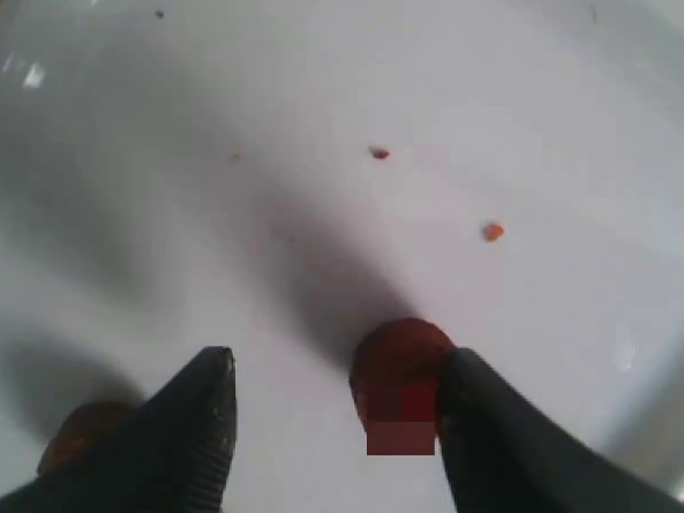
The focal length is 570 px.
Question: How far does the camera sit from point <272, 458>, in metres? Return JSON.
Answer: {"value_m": 0.151}

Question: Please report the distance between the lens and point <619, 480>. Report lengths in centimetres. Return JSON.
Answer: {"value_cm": 7.4}

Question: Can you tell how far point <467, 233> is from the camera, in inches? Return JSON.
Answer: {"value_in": 5.3}

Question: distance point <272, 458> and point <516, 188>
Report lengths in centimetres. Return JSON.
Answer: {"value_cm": 9.2}

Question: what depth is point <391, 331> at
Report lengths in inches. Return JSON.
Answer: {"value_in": 5.4}

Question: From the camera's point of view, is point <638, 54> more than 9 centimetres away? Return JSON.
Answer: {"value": true}

